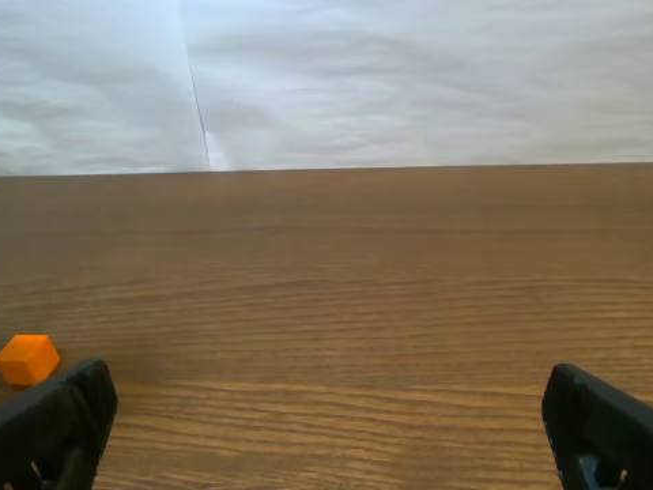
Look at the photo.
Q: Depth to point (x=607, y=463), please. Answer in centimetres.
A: Looks like 8 centimetres.
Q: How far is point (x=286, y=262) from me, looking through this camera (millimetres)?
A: Maybe 446 millimetres.
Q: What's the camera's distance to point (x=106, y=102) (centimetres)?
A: 61 centimetres from the camera.
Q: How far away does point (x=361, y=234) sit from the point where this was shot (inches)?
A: The depth is 19 inches.
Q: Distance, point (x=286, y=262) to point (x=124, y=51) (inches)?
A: Straight line: 14 inches.
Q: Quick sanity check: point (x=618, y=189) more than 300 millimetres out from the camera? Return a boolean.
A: true
